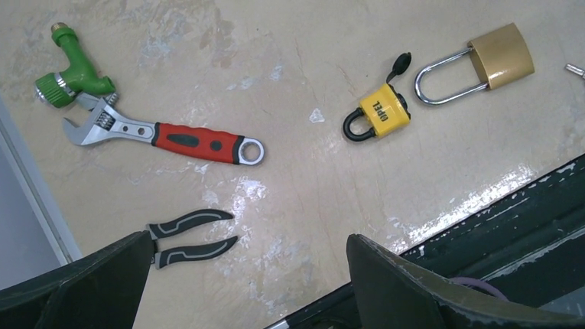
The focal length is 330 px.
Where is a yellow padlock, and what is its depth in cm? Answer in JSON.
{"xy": [383, 106], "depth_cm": 33.9}
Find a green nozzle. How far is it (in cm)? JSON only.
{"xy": [56, 91], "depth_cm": 38.5}
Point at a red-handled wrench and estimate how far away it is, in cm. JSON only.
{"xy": [200, 143], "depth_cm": 37.6}
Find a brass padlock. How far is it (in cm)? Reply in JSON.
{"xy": [498, 51], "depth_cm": 33.3}
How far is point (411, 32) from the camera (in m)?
0.362
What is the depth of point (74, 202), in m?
0.414
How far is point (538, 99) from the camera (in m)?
0.344
